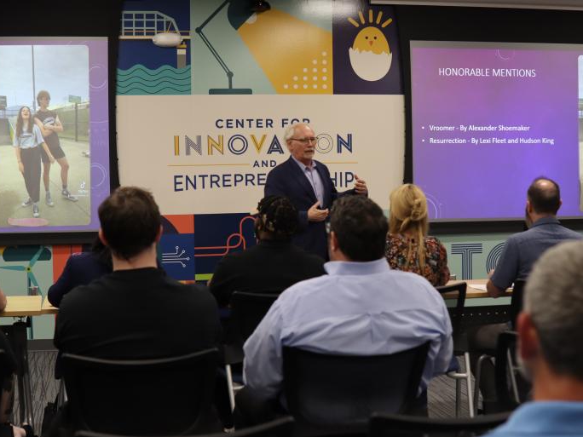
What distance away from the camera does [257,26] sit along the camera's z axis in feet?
18.4

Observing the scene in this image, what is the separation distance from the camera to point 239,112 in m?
5.59

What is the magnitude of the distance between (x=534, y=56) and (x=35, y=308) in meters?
4.76

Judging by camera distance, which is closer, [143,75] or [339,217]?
[339,217]

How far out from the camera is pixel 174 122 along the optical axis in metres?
5.51

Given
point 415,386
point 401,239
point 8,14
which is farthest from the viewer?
point 8,14

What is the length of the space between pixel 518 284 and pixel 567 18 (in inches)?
153

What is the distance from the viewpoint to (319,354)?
73.0 inches

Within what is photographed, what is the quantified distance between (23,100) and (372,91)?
112 inches

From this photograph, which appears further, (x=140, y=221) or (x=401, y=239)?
(x=401, y=239)

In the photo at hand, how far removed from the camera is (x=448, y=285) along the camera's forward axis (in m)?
2.92

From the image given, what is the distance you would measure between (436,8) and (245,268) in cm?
378

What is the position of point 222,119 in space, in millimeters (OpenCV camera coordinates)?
(-568, -819, 5570)

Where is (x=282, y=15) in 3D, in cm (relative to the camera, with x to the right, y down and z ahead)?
(-7, -170, 562)

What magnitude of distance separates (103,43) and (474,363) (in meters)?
3.74

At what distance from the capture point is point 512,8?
19.4 feet

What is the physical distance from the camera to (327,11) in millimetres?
5671

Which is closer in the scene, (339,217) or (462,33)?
(339,217)

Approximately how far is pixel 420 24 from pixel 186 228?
2.65m

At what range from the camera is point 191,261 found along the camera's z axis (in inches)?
220

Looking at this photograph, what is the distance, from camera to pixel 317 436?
178 cm

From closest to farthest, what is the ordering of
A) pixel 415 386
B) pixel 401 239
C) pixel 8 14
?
pixel 415 386 → pixel 401 239 → pixel 8 14

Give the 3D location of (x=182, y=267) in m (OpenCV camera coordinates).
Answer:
(-0.90, 0.41, 5.59)
